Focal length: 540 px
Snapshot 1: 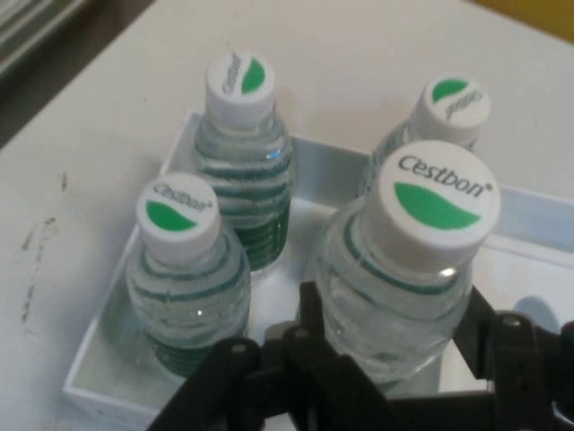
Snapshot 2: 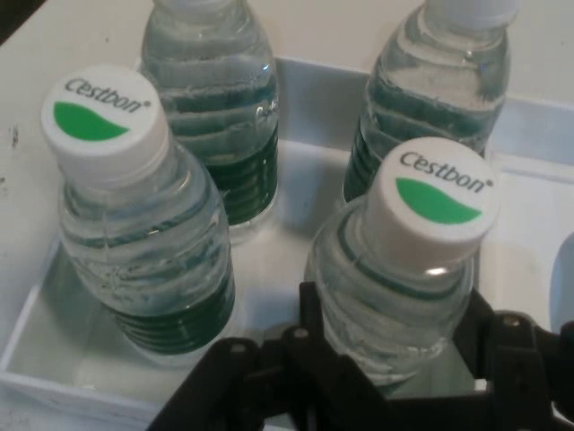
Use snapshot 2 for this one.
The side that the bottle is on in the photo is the right.
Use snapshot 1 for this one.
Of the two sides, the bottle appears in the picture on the left.
